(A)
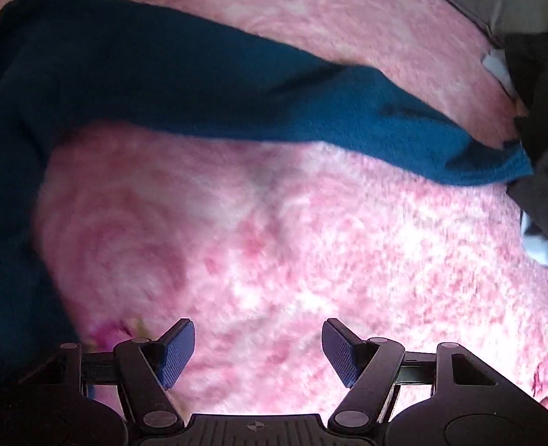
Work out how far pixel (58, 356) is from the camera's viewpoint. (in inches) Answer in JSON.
{"estimate_in": 2.8}
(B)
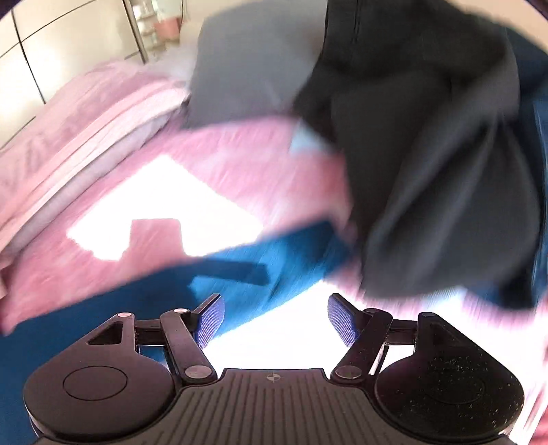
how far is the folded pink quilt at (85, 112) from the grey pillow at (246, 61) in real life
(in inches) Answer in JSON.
{"estimate_in": 15.1}
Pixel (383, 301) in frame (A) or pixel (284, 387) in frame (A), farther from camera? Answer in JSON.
{"estimate": "pixel (383, 301) in frame (A)"}
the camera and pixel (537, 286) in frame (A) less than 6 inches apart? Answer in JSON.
{"estimate": false}
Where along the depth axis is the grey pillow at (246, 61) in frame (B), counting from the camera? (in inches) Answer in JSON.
{"estimate_in": 18.0}
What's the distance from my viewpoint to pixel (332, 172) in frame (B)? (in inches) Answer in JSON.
{"estimate_in": 15.6}
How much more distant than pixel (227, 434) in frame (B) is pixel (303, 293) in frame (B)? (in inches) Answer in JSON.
{"estimate_in": 9.5}
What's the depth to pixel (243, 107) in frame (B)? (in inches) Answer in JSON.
{"estimate_in": 20.5}
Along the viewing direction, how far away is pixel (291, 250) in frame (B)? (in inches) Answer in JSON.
{"estimate_in": 12.4}
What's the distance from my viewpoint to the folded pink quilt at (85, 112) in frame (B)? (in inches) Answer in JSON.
{"estimate_in": 15.8}
